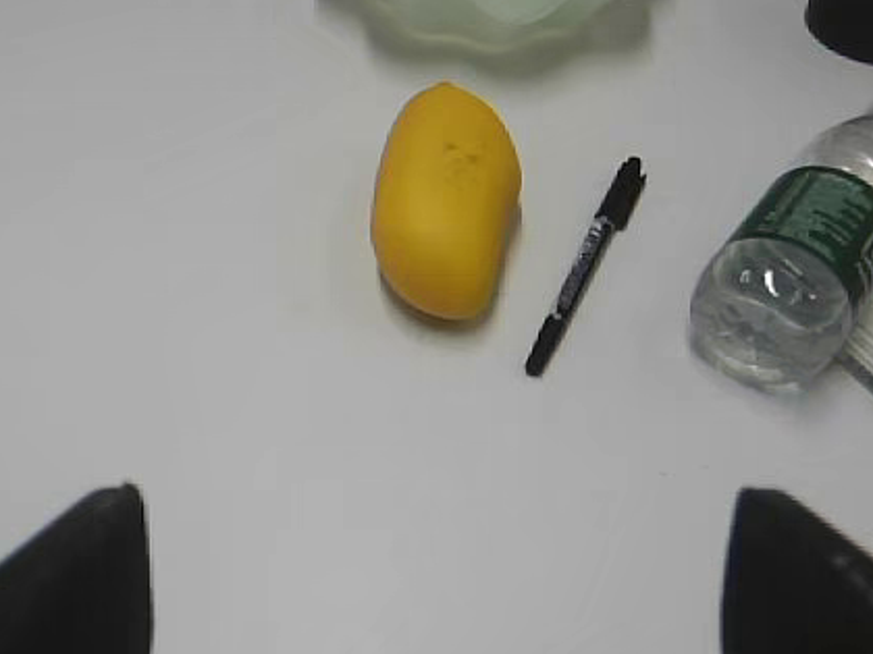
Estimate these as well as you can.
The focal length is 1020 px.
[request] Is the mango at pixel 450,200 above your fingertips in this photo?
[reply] yes
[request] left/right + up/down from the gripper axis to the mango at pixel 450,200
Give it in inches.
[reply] right: 0.5in and down: 1.9in
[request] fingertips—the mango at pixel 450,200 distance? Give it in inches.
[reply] 12.5in
